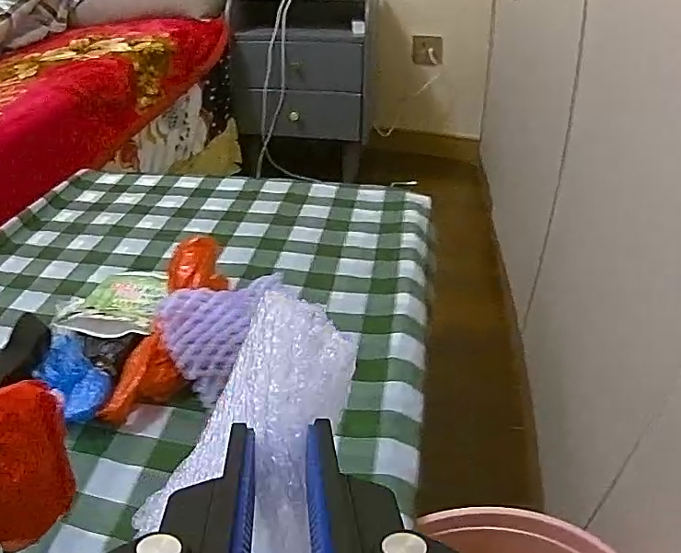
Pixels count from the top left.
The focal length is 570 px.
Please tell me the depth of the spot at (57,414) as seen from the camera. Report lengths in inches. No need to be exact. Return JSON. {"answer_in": 9}
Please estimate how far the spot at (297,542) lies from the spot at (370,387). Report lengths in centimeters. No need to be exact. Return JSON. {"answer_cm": 29}
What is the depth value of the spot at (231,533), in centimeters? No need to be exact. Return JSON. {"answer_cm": 8}
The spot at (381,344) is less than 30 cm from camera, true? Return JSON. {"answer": false}
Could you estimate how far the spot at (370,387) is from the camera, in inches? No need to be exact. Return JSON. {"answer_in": 16}
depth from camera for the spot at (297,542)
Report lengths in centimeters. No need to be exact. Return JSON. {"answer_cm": 13}
